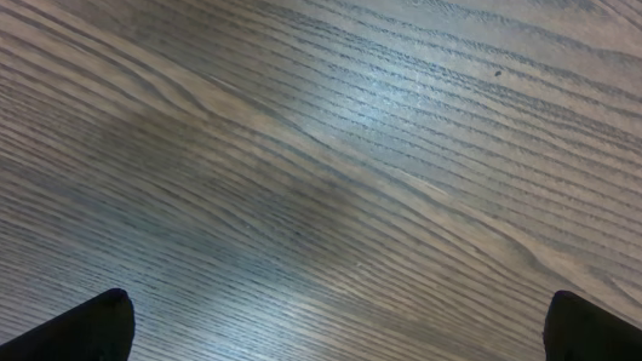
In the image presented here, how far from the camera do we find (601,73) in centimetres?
19.9

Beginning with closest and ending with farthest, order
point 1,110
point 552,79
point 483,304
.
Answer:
point 1,110 < point 552,79 < point 483,304

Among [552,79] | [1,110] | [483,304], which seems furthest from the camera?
[483,304]

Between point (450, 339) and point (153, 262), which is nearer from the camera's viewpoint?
point (153, 262)

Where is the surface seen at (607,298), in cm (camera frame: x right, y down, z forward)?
(17.4, 7.2, 23.3)

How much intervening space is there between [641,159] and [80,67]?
0.953 ft

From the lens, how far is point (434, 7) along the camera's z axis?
0.18 m

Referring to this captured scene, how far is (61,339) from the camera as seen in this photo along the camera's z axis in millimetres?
70

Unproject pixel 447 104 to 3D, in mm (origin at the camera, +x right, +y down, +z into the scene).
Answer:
(63, -38, 194)

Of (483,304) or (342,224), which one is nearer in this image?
(342,224)

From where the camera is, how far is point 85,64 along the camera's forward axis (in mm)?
174

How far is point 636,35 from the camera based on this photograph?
7.72 inches

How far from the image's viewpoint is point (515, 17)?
0.616 feet

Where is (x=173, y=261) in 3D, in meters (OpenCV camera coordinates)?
(-0.073, 0.040, 0.199)

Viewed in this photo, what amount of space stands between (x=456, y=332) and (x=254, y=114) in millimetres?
167

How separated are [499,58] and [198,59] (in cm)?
14.5

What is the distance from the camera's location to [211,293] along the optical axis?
20.5 centimetres

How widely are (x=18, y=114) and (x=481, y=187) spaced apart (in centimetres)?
22.3

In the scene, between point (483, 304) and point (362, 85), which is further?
point (483, 304)

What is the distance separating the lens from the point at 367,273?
0.21m

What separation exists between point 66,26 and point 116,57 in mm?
23

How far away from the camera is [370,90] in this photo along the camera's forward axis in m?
0.19

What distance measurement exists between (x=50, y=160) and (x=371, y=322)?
0.18 m
